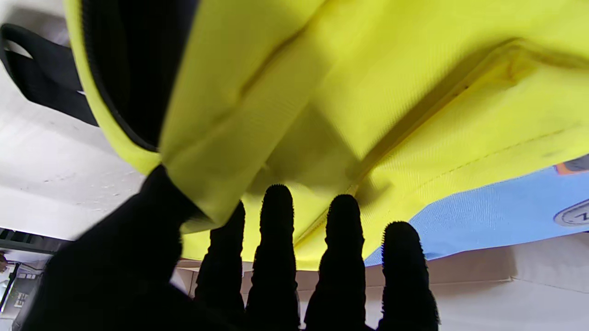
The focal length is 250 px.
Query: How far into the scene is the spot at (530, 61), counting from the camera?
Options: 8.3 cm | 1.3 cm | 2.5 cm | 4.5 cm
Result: 8.3 cm
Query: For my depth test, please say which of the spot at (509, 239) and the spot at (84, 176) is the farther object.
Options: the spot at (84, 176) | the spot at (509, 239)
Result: the spot at (84, 176)
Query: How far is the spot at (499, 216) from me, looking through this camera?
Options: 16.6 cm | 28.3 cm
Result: 16.6 cm
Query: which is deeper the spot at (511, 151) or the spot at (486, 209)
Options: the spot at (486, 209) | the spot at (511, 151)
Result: the spot at (486, 209)
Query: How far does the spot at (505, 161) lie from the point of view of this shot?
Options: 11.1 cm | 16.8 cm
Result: 11.1 cm
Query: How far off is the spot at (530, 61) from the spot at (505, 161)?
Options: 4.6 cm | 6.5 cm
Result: 4.6 cm
